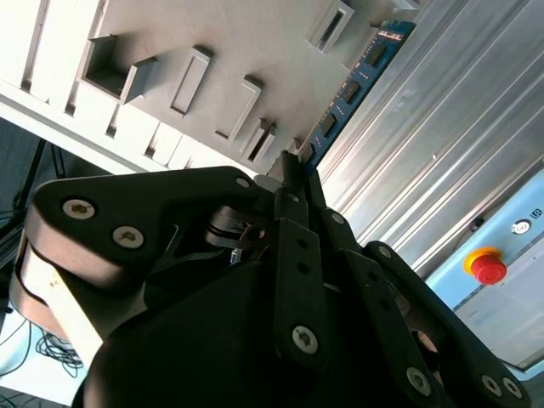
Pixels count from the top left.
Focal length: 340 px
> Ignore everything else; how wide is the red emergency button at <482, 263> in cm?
2.9 cm.
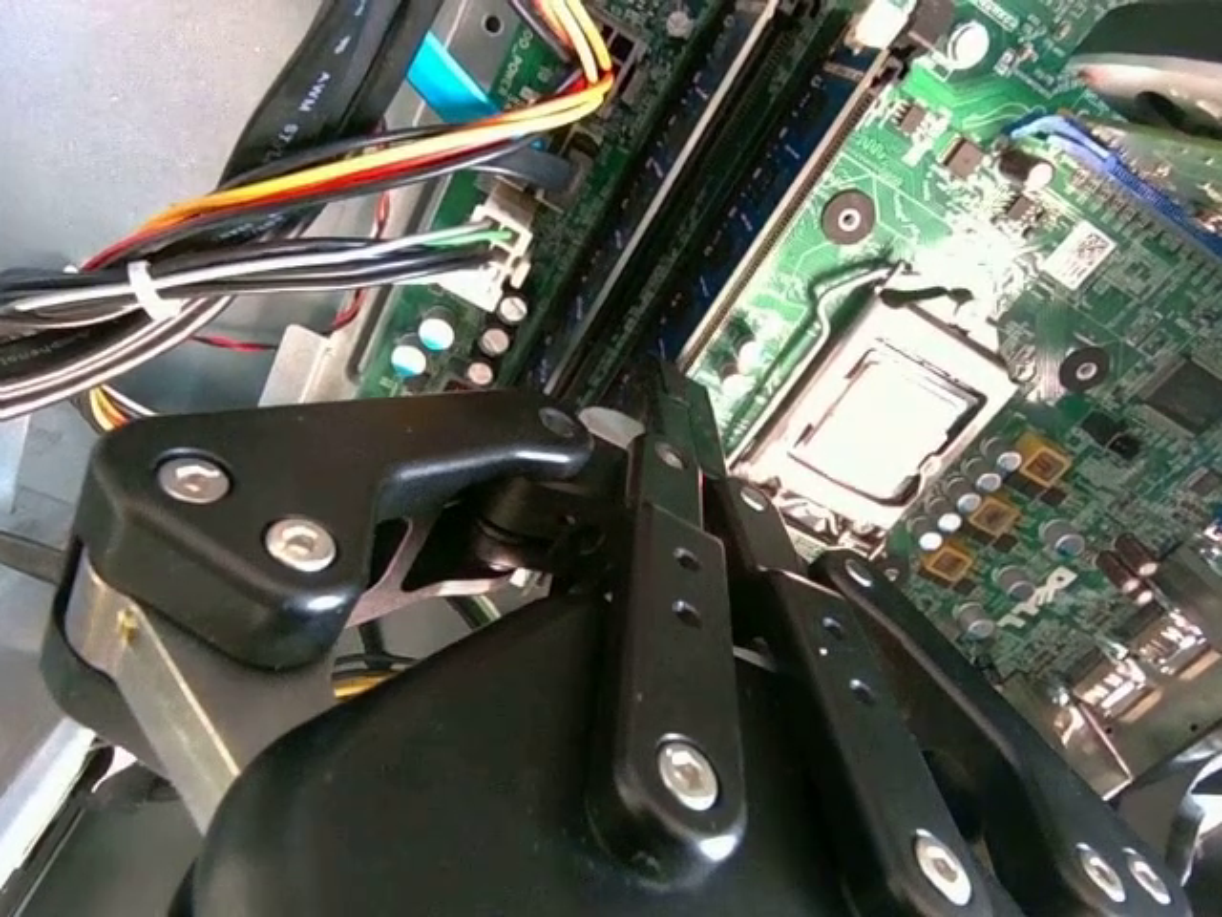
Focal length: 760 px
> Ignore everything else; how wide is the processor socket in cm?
5.4 cm.
